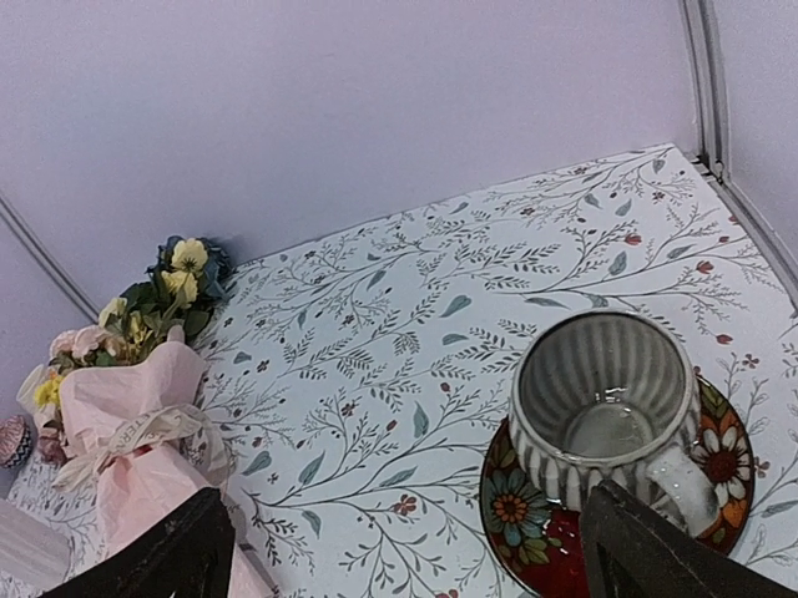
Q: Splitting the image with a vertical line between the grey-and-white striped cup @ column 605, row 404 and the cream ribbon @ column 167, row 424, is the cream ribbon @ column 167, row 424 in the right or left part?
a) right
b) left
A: b) left
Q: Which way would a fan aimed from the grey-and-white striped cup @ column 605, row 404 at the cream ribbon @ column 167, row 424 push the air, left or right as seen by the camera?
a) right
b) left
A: b) left
